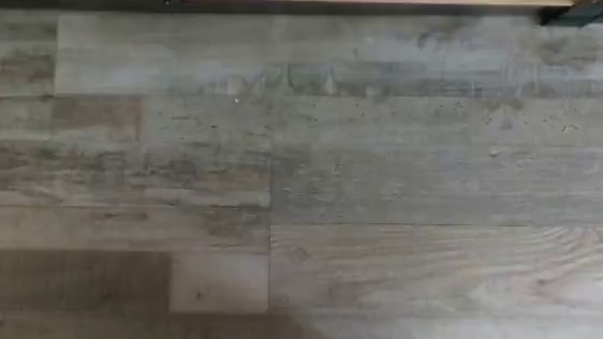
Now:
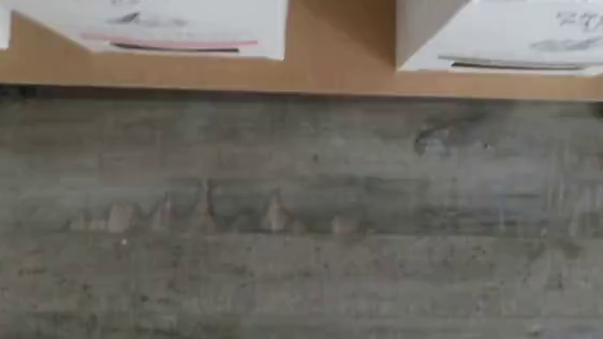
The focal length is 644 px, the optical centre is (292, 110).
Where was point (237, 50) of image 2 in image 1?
out of view
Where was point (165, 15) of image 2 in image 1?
out of view
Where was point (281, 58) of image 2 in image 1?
out of view
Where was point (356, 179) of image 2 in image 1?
[381, 63]
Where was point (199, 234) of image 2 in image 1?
[283, 96]
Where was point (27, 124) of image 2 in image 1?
[175, 29]
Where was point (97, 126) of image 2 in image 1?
[218, 30]
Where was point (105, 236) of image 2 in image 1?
[225, 97]
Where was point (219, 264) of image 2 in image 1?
[295, 114]
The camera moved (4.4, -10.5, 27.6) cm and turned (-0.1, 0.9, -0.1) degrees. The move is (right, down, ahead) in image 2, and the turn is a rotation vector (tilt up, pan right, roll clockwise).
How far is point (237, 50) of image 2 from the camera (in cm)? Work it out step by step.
Match in image 1: out of view, so can't triangulate
Depth by eye ~ 36.4 cm
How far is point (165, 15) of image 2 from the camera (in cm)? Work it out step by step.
Match in image 1: out of view, so can't triangulate
Depth by eye ~ 27.7 cm
